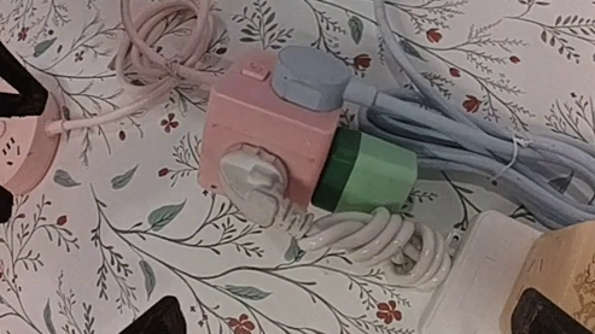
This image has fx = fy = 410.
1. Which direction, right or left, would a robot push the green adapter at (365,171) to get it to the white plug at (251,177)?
left
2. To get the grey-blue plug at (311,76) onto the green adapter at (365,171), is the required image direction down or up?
down
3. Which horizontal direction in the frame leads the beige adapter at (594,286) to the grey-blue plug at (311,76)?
left
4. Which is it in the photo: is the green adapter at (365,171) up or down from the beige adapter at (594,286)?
up
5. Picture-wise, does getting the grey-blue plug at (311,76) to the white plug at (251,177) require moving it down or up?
down
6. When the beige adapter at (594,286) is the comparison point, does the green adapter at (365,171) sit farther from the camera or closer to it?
farther
